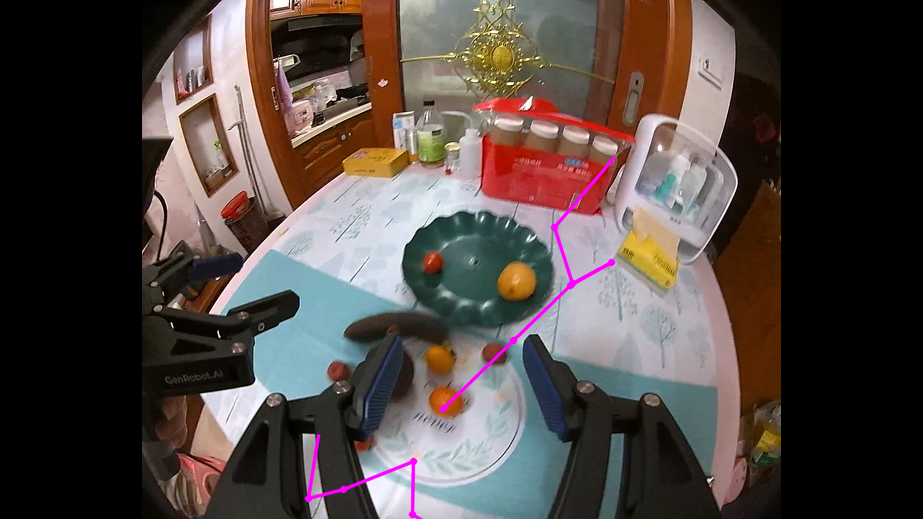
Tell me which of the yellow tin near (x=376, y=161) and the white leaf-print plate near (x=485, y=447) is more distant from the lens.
yellow tin
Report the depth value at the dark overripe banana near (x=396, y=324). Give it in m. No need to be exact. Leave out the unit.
0.31
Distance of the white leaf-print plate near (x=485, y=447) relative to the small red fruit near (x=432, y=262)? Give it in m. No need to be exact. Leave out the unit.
0.27
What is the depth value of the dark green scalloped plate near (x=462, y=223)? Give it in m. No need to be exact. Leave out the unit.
0.46
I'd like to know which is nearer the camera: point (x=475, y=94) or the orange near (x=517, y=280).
orange near (x=517, y=280)
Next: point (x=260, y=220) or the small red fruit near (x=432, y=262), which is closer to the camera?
small red fruit near (x=432, y=262)
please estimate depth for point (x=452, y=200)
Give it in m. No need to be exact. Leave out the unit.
0.54
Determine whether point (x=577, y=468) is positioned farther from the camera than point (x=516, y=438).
No.
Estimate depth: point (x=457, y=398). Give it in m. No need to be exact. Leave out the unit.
0.24
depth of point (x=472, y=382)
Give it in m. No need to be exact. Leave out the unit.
0.29
